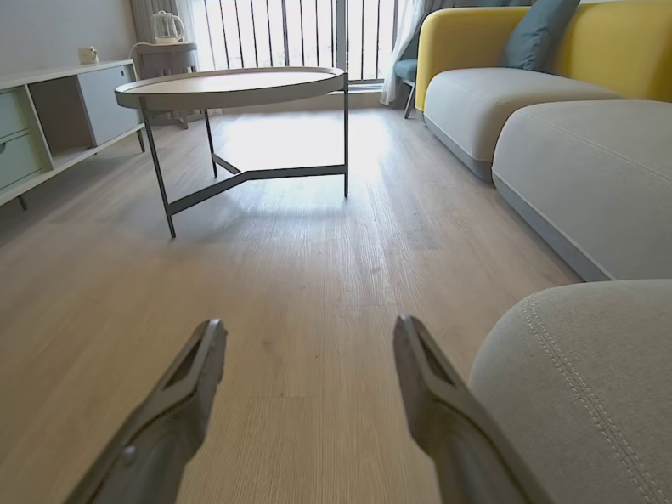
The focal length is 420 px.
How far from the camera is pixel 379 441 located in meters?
0.68

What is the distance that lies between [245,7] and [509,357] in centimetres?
348.3

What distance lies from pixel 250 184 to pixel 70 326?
1005 millimetres

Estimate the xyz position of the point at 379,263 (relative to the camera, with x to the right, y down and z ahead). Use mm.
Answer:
(120, 32, 1184)

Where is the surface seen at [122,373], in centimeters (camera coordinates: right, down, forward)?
(-43.8, 25.1, 82.8)

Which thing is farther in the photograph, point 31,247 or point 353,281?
point 31,247

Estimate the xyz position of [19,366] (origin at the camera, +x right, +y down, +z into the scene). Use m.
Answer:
(-0.689, 0.251, 0.854)

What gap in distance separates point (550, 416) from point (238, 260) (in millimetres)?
1006

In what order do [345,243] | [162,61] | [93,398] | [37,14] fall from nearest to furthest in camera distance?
[93,398] → [345,243] → [37,14] → [162,61]

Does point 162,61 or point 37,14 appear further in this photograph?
point 162,61

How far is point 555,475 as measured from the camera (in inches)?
12.68

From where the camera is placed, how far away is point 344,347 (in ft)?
2.89

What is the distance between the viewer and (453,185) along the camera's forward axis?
5.577ft

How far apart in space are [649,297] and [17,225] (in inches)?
75.63

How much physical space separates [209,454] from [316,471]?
0.18m

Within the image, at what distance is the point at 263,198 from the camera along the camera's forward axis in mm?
1661

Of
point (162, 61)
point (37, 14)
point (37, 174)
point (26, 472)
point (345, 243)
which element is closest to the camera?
point (26, 472)

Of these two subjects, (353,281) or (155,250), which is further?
(155,250)

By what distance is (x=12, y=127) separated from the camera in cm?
139.1

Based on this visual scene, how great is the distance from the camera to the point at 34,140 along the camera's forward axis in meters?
1.49

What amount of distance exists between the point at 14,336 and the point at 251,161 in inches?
53.70

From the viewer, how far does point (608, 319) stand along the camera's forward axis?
15.29 inches

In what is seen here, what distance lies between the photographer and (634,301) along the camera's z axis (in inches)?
15.97
